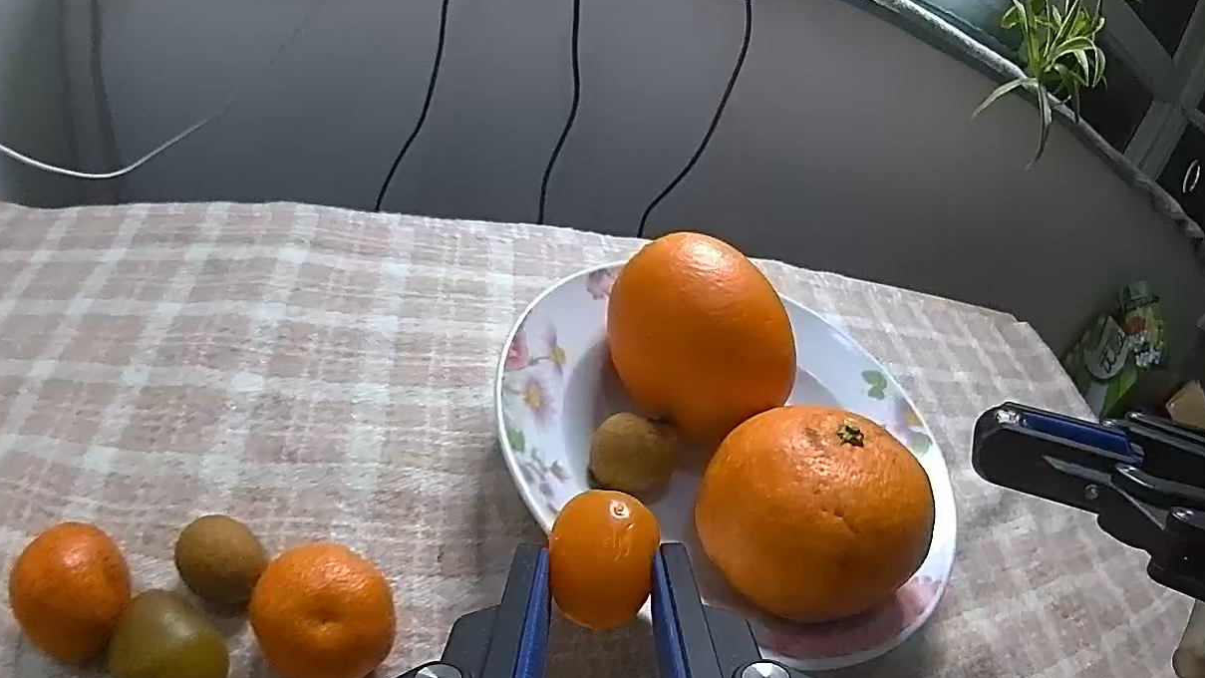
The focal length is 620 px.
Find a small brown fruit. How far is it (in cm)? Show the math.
Location: (630, 452)
Edges: (590, 441), (676, 470)
Apparent span = √((676 - 590)² + (470 - 441)²) = 91 px
Actual span ≈ 3.0 cm
Depth = focal length · actual span / apparent span = 620 · 3.0 / 91 = 20.4 cm
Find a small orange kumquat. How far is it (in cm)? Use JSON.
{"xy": [602, 559], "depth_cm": 11.5}
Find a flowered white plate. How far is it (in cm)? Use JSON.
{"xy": [525, 381], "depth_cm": 19.7}
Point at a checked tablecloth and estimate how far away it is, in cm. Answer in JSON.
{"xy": [194, 360], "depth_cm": 19.6}
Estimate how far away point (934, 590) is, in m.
0.178
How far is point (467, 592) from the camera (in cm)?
17.3
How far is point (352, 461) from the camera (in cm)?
19.0
